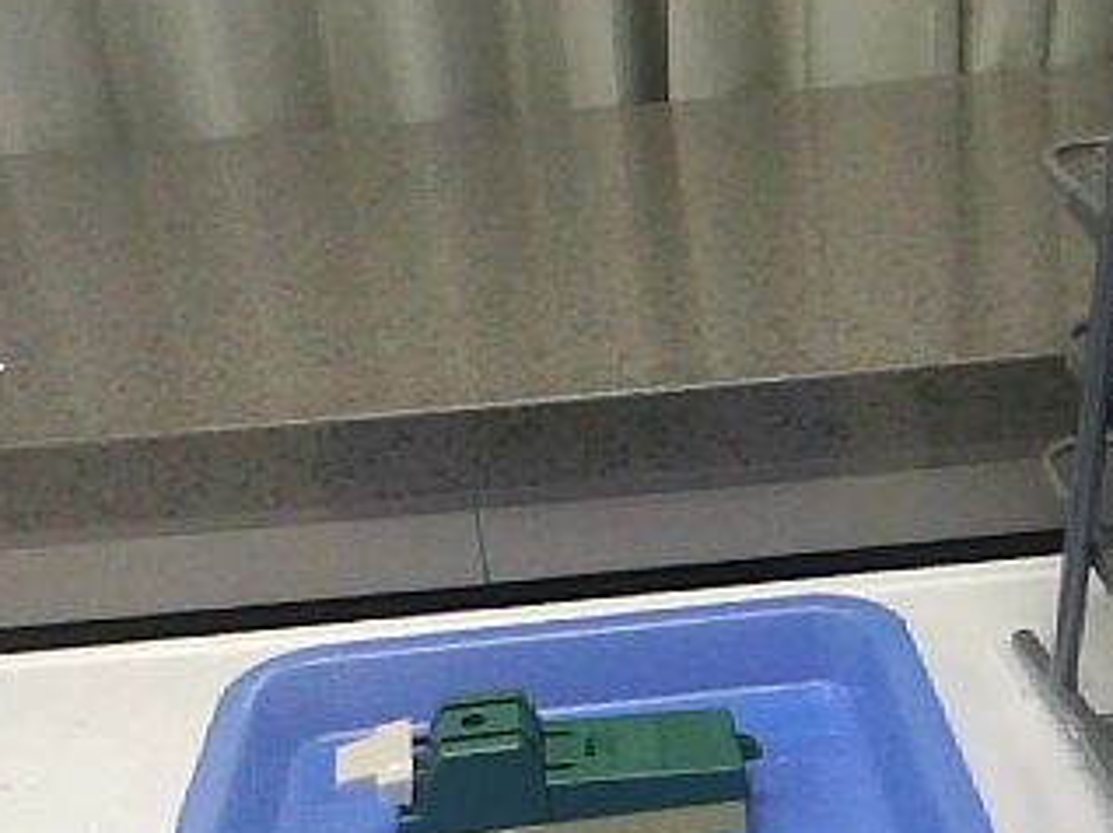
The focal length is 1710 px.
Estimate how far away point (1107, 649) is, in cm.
67.1
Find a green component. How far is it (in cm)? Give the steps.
Location: (645, 778)
Opposite edges: (416, 787), (756, 748)
Apparent size = sqrt((756 - 416)^2 + (787 - 748)^2) = 342 px
Physical size: about 11.7 cm
Depth = focal length * physical size / apparent size = 1710 * 11.7 / 342 = 58.5 cm
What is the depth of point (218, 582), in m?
0.754
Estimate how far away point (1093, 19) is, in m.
1.234
